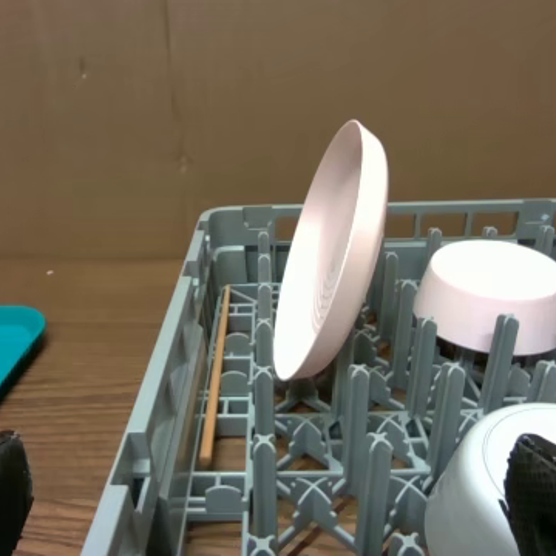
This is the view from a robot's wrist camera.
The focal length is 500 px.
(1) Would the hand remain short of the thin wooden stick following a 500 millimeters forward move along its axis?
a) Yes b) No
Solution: b) No
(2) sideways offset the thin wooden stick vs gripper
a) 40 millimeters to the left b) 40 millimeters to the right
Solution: a) 40 millimeters to the left
